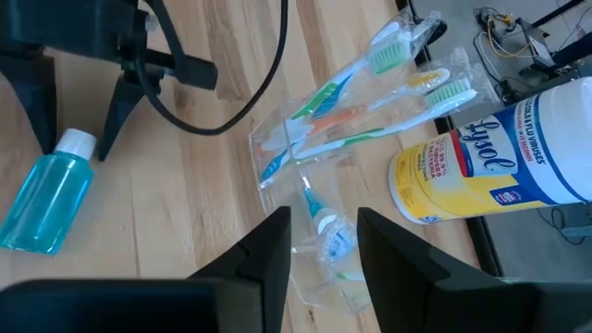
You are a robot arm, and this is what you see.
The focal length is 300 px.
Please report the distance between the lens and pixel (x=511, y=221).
2188 millimetres
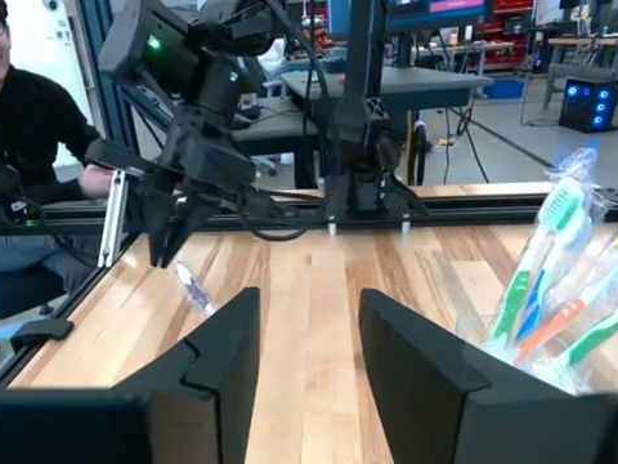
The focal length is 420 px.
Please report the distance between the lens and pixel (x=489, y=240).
599 millimetres
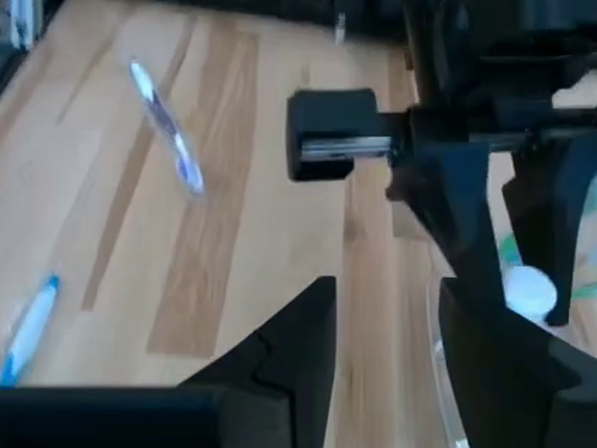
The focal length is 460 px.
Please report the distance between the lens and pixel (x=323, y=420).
86 millimetres
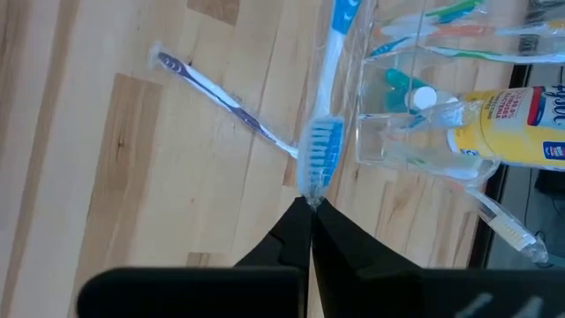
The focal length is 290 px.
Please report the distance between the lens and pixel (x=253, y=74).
292 millimetres
